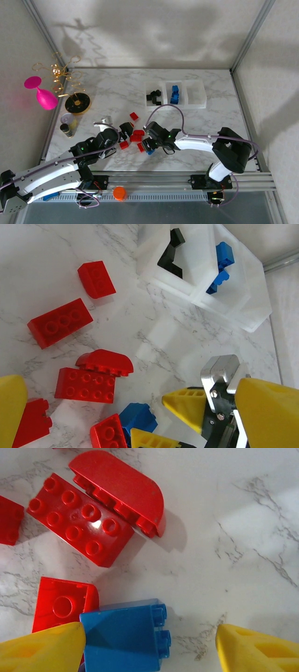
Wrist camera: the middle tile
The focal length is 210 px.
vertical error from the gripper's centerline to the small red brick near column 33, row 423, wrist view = 3.5 in down.
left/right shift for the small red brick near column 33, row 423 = 3.3 in left.
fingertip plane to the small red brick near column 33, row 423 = 1.6 in.
